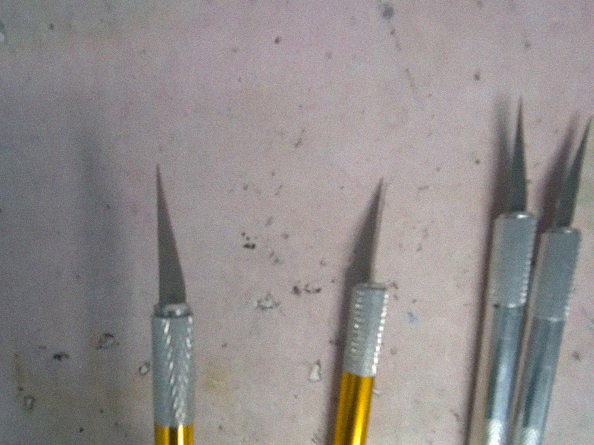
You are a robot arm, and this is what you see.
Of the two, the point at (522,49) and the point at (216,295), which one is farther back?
the point at (522,49)
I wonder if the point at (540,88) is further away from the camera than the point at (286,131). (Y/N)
Y
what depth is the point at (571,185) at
13.2 centimeters
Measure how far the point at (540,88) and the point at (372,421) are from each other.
8.4 centimeters
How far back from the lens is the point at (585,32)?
13.3 centimeters
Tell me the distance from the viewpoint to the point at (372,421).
11.7 centimeters
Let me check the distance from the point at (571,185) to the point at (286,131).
7.3 centimeters
